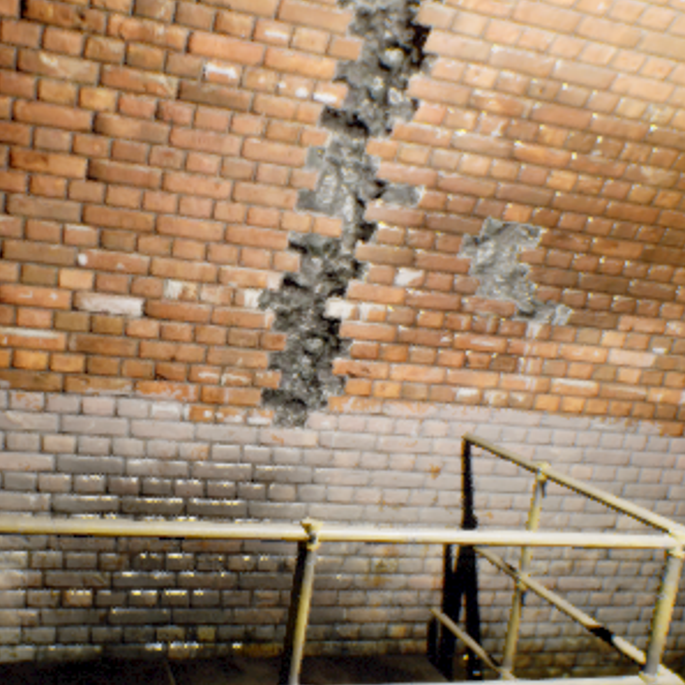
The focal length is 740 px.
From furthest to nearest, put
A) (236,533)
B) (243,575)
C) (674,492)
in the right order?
1. (674,492)
2. (243,575)
3. (236,533)

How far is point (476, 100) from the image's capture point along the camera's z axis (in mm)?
3364

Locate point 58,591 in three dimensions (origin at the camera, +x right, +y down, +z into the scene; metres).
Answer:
(-1.32, 1.15, 3.21)

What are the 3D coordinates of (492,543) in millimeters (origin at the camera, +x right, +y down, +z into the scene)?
(431, 615, 2372)

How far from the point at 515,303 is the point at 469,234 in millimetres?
471

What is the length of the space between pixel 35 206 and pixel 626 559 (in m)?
3.77

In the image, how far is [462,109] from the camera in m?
3.37

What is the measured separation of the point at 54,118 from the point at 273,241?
1075 mm

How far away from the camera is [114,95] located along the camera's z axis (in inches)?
111

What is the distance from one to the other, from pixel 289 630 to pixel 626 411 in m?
2.83

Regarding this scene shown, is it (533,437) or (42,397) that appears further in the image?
(533,437)

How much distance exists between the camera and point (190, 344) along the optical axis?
3.28 metres

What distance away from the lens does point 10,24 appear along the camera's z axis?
8.35 feet

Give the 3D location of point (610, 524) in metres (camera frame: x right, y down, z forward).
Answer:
(1.44, 1.03, 4.49)

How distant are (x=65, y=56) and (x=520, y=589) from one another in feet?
9.72

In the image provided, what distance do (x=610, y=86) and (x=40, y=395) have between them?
284cm

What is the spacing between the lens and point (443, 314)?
3.78m

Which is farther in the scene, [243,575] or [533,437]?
[533,437]

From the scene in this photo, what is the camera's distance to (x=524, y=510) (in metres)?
4.23

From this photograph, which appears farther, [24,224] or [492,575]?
[492,575]

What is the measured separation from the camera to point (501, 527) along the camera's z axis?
4.19 meters

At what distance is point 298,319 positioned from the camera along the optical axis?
137 inches

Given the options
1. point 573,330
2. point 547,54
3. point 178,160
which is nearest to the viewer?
point 178,160
